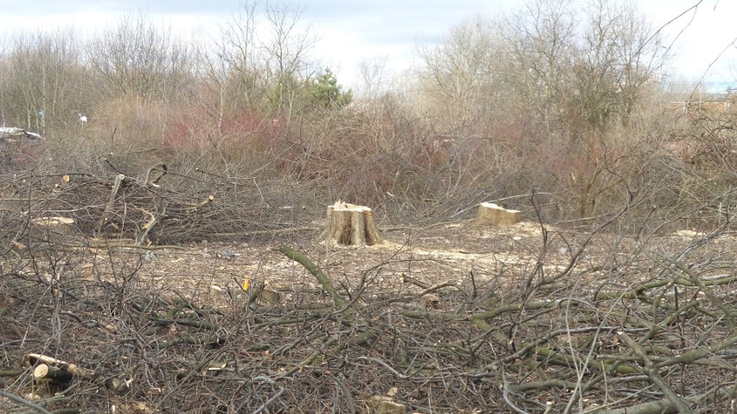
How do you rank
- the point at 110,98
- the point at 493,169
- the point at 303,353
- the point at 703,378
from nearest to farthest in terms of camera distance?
the point at 703,378
the point at 303,353
the point at 493,169
the point at 110,98

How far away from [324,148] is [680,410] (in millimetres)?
11885

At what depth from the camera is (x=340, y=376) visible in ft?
11.6

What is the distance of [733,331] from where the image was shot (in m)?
3.23

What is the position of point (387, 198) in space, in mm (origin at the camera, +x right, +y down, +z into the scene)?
(346, -154, 12844)

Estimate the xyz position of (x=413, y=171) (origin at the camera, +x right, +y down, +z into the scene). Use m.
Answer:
(0.83, -0.65, 13.25)

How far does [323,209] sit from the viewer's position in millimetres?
11422

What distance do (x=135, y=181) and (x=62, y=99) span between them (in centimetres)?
2510

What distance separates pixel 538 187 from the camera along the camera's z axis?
12844mm

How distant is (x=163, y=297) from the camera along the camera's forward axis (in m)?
4.93

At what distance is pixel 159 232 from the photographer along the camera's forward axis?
28.0 feet

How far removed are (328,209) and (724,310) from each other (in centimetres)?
625

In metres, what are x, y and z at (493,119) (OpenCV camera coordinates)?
(2.89, -2.02, 16.72)

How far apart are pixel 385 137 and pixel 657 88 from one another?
30.3 feet

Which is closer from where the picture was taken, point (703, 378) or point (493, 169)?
point (703, 378)

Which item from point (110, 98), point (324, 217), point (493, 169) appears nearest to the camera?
point (324, 217)

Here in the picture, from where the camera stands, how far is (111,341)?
12.1ft

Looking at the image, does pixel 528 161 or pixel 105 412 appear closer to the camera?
pixel 105 412

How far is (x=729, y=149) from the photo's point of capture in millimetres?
11234

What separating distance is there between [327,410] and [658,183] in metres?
7.51

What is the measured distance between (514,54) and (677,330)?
80.6 ft

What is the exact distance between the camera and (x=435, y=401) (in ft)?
11.5

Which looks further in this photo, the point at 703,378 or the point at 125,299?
the point at 125,299
